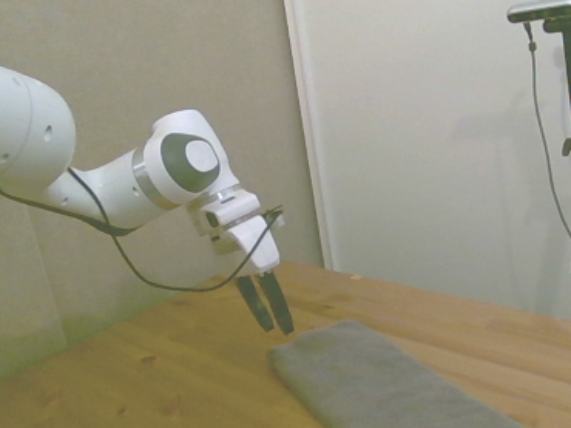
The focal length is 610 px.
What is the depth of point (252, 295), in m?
0.942
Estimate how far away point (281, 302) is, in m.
0.863
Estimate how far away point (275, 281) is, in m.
0.858
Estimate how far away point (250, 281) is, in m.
0.944
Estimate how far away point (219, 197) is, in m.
0.860
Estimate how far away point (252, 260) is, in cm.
81.2
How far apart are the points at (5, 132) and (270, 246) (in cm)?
36.7
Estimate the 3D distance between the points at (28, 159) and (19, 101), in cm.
5.5
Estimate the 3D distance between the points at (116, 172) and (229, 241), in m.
0.185
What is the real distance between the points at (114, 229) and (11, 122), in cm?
29.0
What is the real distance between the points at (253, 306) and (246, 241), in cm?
17.1
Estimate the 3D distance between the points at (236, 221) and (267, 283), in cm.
9.9
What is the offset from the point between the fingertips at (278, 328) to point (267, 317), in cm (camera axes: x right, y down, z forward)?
-2.1, -0.8, 3.6
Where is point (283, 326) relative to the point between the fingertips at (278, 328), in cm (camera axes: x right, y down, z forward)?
1.2, -1.3, -4.6
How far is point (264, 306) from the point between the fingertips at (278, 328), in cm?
5.2
